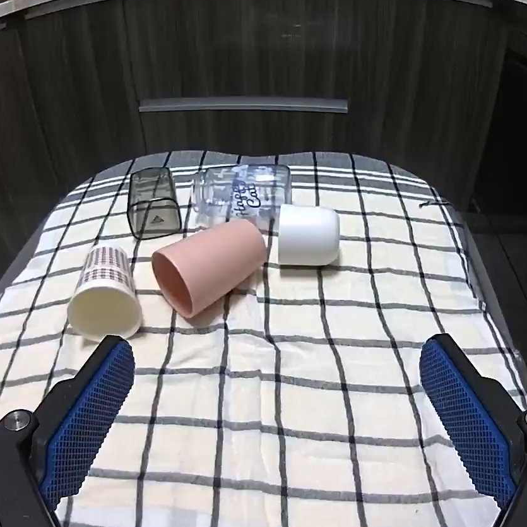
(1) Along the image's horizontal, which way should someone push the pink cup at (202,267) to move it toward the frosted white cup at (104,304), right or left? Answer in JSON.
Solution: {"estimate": "left"}
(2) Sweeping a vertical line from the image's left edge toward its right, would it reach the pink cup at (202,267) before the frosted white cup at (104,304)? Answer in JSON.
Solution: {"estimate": "no"}
